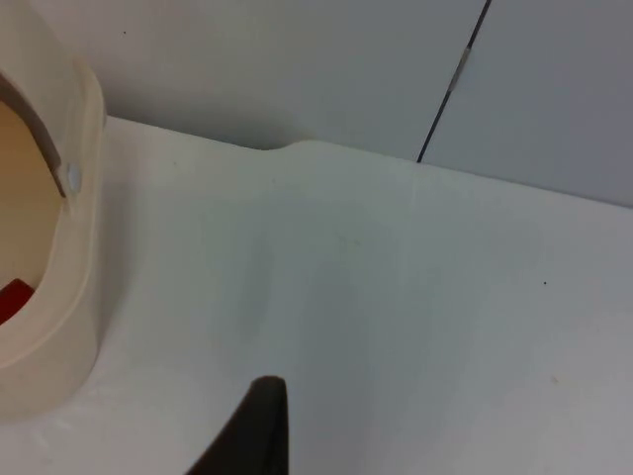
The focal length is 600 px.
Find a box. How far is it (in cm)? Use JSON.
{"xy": [59, 248], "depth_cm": 35.7}
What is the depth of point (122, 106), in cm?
62.6
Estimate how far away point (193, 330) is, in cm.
49.5
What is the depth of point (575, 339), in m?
0.54
